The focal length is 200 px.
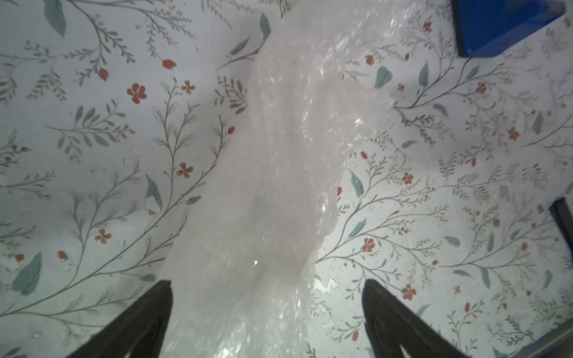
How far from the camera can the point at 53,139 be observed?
17.5cm

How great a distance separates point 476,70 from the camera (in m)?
0.253

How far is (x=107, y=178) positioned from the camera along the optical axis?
18.1cm

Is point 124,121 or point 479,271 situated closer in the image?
point 124,121

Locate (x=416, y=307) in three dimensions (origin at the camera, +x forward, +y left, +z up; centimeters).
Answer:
(22.6, -16.3, -13.8)

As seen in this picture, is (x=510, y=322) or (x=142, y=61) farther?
(x=510, y=322)

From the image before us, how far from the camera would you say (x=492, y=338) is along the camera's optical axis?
9.57 inches

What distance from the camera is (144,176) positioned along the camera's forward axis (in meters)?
0.186

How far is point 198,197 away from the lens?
0.631 feet

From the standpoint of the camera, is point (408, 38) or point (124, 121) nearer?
point (124, 121)

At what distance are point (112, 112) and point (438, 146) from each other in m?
0.351

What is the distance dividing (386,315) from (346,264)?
5.74 inches

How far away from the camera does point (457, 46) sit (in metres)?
0.249

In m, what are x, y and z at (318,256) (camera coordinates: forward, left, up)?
(0.209, -0.047, -0.077)

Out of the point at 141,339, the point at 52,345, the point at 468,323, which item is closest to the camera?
the point at 141,339

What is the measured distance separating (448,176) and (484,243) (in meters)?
0.091

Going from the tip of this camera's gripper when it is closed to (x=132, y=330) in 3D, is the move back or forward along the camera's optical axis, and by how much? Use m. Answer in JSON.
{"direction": "back", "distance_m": 0.028}

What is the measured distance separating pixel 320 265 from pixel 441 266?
0.491 feet

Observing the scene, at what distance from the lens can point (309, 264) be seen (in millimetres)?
207

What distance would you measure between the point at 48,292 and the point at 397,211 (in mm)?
343

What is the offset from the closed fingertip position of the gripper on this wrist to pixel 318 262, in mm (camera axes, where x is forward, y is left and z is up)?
(113, -47, -33)

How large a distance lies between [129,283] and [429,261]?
314mm

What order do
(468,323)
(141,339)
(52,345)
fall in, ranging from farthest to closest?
(468,323) > (52,345) > (141,339)

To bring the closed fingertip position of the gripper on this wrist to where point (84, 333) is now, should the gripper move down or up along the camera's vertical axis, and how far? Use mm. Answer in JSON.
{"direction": "down", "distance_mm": 77}

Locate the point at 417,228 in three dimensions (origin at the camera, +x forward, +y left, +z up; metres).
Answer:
(0.230, -0.167, -0.056)

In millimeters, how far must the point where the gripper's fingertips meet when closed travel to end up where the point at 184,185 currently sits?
135

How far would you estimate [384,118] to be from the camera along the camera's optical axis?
0.229 m
